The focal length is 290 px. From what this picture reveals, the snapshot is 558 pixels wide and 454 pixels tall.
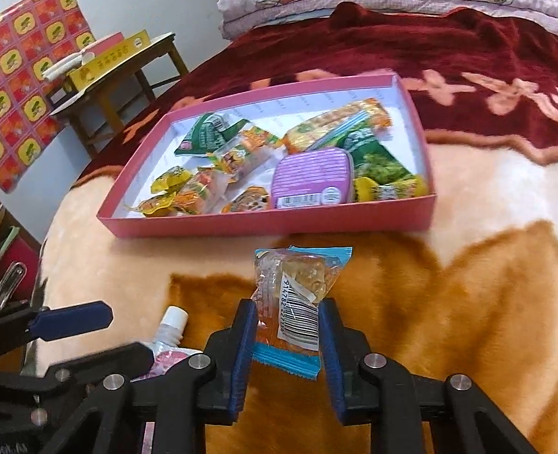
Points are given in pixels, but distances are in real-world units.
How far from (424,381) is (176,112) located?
0.363 metres

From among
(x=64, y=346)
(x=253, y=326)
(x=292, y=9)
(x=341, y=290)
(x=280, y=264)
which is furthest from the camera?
(x=292, y=9)

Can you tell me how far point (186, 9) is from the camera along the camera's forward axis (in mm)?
1659

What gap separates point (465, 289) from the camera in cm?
13.7

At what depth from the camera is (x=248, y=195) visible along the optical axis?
20.7 centimetres

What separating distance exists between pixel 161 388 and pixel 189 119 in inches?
12.90

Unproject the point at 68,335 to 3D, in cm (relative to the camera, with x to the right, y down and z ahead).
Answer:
(-13.2, 6.7, 13.4)

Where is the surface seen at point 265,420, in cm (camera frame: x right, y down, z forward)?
(-0.8, 10.2, 12.7)

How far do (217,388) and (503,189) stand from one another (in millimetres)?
220

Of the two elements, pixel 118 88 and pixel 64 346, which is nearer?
pixel 64 346

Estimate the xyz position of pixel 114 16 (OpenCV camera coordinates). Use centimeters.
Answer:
(-99.0, -125.4, 114.5)

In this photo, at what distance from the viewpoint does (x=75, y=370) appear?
0.087 m

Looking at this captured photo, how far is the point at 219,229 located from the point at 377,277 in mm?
112

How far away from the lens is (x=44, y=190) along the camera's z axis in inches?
39.67

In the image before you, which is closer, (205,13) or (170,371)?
(170,371)

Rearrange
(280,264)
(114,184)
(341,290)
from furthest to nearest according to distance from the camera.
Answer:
(114,184)
(341,290)
(280,264)

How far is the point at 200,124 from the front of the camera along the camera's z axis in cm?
26.3

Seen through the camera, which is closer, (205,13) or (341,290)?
(341,290)

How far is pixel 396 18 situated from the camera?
0.578m

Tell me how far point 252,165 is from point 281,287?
0.465 feet

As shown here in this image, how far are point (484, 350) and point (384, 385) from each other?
95mm

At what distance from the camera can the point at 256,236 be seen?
0.206 metres

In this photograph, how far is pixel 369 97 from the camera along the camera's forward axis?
0.264 metres
